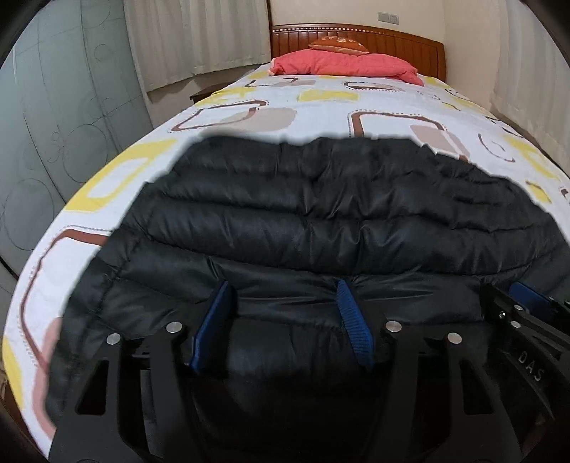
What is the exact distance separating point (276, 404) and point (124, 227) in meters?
0.16

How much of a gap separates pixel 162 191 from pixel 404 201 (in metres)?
0.17

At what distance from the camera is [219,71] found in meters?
1.42

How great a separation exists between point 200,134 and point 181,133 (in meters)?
0.07

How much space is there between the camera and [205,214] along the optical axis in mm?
122

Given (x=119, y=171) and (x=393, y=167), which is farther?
(x=119, y=171)

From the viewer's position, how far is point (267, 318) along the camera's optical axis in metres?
0.10

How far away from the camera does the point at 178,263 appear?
0.379 ft

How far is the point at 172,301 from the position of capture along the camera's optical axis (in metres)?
0.11

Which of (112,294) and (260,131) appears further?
(260,131)

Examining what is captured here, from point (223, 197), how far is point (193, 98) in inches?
66.60

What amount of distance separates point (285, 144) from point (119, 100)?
2234mm

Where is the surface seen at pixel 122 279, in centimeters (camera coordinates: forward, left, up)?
(11.5, 11.1, -3.3)

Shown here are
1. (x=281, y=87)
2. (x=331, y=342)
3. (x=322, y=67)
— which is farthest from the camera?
(x=322, y=67)

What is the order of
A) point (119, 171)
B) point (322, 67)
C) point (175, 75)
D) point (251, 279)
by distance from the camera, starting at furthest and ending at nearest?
point (175, 75)
point (322, 67)
point (119, 171)
point (251, 279)

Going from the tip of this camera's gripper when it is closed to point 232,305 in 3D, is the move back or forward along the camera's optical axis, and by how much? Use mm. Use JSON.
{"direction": "back", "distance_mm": 24}

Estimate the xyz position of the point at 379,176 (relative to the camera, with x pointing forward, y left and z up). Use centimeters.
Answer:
(13.5, -6.3, 3.6)

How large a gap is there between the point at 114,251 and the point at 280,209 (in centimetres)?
12.5

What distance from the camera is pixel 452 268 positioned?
0.325 ft

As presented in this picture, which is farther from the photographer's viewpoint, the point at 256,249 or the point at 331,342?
the point at 256,249

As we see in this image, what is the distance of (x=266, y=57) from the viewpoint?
123.3 centimetres

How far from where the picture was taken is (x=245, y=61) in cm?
132.9

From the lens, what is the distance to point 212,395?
0.225ft

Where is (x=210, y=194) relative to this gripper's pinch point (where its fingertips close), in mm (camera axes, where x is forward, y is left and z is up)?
(3, 48, 58)

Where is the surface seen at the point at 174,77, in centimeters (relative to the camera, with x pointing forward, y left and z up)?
(142.9, 100.5, 138.4)

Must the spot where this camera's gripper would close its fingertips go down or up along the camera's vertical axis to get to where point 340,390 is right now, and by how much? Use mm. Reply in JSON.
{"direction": "down", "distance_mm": 31}

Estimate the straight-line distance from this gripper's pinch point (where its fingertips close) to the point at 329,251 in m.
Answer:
0.04
